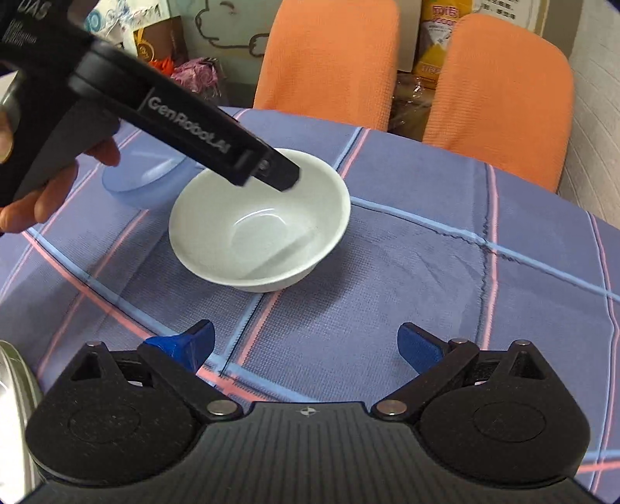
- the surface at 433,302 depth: 18.2 centimeters
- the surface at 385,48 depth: 50.7 centimeters
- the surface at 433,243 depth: 21.0 centimeters
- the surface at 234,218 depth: 22.0 centimeters
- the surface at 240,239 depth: 21.5 centimeters
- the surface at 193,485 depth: 3.2 centimeters
